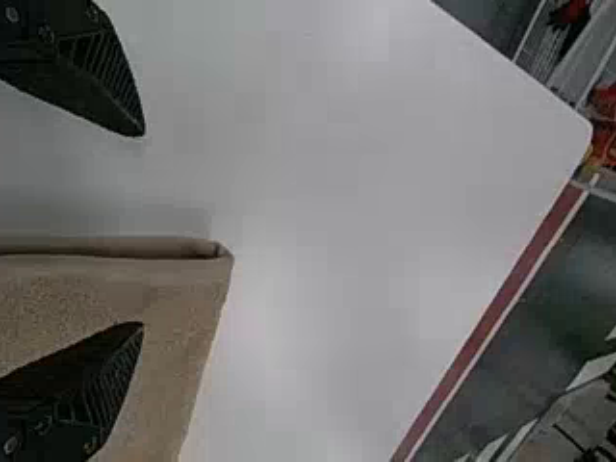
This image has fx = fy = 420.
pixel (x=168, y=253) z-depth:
25 cm
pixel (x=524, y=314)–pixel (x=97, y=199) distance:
362 cm
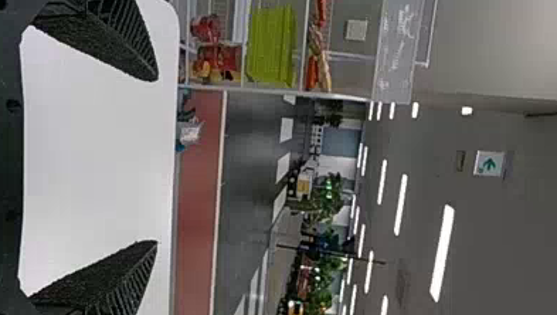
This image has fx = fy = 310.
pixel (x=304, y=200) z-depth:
919 cm
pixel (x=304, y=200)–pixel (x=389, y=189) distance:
255 cm
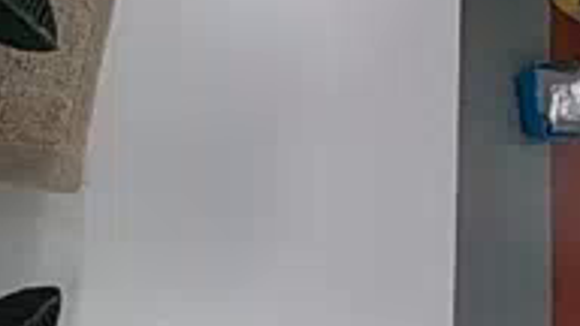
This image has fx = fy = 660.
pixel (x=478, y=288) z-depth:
172 cm
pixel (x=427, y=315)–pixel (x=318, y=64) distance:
14 cm
